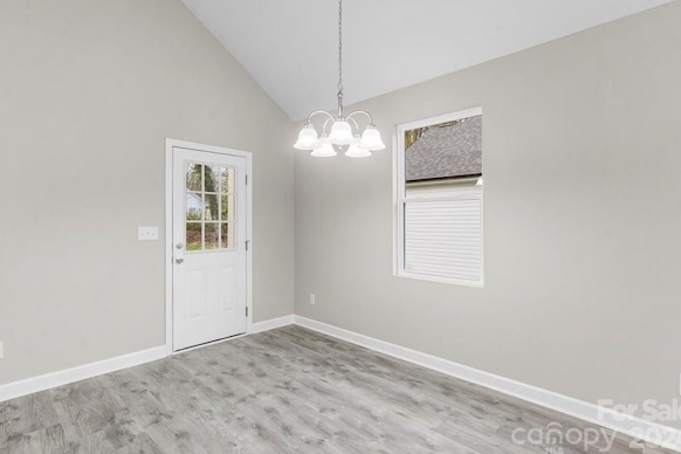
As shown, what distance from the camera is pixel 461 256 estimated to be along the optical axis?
11.1 feet

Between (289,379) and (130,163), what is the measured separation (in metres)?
2.46

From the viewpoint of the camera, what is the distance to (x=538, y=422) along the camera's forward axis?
255 centimetres

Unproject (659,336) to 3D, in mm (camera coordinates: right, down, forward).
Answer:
(1939, 664, 2314)

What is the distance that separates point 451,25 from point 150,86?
283 centimetres

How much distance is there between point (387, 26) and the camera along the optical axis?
10.4ft

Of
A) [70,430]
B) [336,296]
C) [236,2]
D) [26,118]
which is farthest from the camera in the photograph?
[336,296]

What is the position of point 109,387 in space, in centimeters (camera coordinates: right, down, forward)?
(-188, 131, 315)

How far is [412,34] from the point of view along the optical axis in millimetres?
3131

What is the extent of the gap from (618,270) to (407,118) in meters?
2.10

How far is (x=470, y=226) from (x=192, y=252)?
9.19 ft

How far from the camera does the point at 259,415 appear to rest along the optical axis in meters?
2.69

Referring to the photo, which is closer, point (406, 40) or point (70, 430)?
point (70, 430)

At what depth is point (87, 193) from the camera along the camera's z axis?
11.0 feet

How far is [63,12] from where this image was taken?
3192 mm

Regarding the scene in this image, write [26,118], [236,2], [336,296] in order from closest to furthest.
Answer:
[26,118], [236,2], [336,296]

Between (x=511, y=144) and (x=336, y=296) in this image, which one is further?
(x=336, y=296)

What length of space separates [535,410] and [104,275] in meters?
3.68

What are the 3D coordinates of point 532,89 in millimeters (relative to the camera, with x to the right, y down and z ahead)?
(1435, -1026, 2803)

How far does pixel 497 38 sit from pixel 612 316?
7.00ft

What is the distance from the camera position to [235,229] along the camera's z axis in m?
4.40

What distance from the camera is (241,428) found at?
8.30ft

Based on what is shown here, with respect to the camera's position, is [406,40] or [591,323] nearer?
[591,323]
